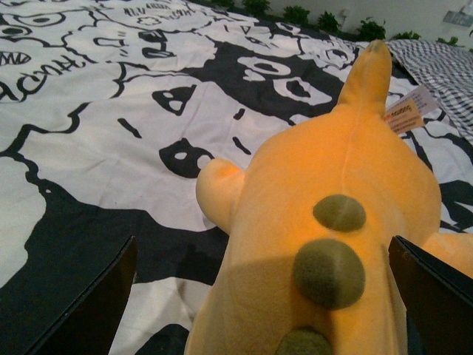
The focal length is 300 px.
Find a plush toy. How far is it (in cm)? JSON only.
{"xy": [332, 222], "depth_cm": 10.5}
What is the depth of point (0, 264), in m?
0.199
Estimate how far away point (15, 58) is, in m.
0.445
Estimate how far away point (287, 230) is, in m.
0.110
